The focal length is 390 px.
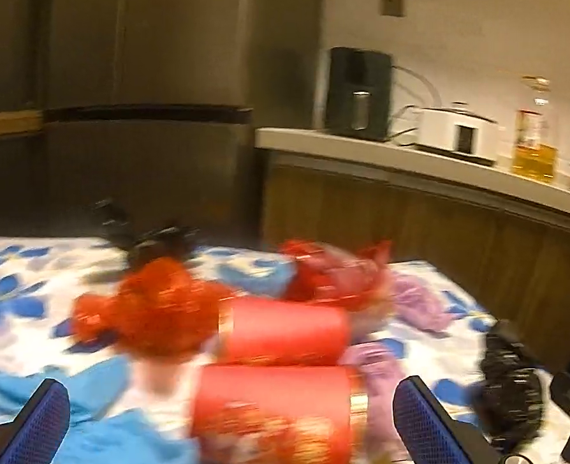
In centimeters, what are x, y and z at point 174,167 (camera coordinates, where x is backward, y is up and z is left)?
(-96.0, 16.6, 27.4)

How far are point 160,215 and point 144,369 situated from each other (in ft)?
2.621

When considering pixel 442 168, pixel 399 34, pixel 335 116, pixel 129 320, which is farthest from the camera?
pixel 399 34

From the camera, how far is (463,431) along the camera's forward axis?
79 mm

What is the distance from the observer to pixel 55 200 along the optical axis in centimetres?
113.7

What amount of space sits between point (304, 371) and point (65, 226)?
3.911 ft

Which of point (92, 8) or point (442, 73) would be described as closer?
point (92, 8)

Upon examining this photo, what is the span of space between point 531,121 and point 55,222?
159.5 cm

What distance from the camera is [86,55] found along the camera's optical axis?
38.10 inches

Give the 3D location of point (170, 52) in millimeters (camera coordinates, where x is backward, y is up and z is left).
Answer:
(-884, 455, 268)

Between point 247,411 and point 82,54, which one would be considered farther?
point 82,54

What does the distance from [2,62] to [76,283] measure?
1120mm

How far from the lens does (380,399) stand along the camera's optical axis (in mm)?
215

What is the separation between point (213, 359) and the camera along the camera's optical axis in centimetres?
28.3

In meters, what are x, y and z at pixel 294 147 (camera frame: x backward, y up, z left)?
(-0.974, 0.212, -0.028)

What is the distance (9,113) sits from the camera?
100.7 cm

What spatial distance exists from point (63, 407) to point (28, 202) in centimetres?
137.7

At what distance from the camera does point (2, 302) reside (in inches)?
11.53

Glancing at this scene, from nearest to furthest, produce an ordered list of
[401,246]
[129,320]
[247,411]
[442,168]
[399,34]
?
[247,411]
[129,320]
[442,168]
[401,246]
[399,34]

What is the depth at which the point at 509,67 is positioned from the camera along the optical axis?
1.214 meters

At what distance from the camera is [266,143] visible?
99.4 cm

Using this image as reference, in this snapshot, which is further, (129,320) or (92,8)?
(92,8)

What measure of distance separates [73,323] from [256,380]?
0.558 feet
